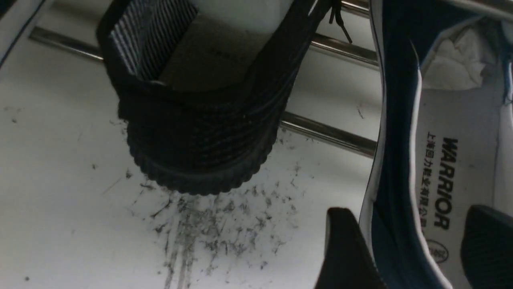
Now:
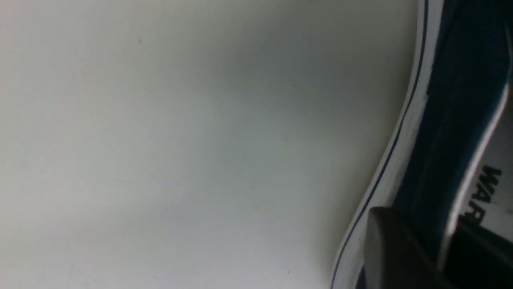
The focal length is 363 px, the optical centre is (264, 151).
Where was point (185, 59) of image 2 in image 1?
out of view
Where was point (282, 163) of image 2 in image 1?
out of view
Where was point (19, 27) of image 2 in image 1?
out of view
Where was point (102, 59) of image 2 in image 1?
out of view
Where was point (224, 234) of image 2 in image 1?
out of view
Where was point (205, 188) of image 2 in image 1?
out of view
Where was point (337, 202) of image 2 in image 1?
out of view
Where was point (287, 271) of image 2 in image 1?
out of view
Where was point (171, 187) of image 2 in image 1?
out of view
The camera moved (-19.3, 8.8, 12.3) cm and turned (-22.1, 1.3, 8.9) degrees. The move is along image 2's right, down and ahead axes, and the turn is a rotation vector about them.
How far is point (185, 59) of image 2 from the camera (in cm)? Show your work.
Match in image 1: out of view, so can't triangulate
Estimated depth: about 16.7 cm
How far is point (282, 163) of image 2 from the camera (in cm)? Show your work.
Match in image 1: out of view, so can't triangulate
Estimated depth: about 17.3 cm
